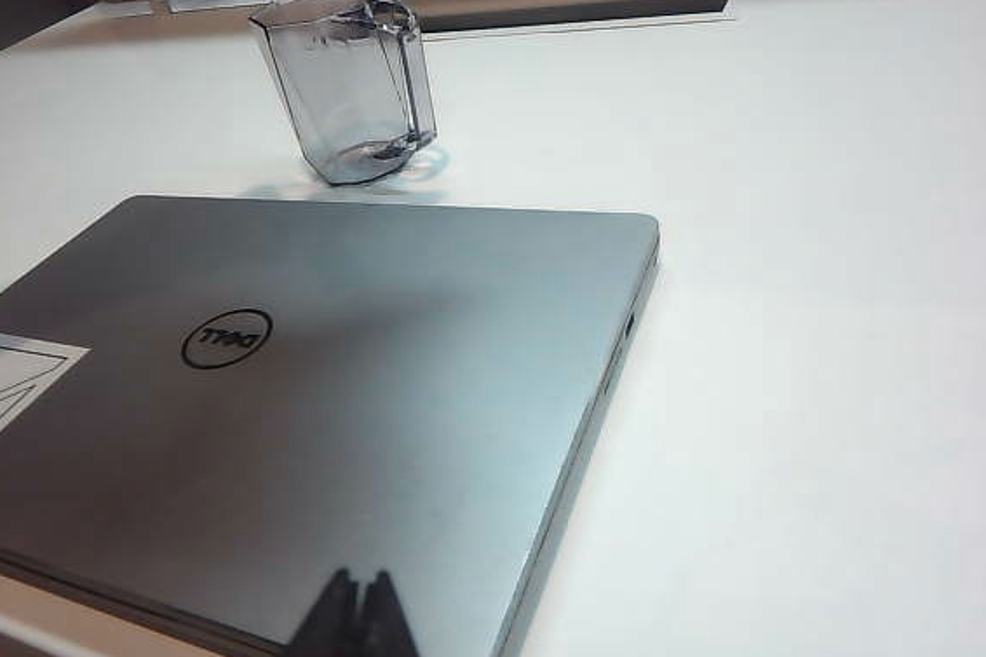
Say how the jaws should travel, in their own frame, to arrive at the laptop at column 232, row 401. left 73 mm, then down 110 mm, then forward 171 mm
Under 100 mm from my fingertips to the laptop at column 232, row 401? no
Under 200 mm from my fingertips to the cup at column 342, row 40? no
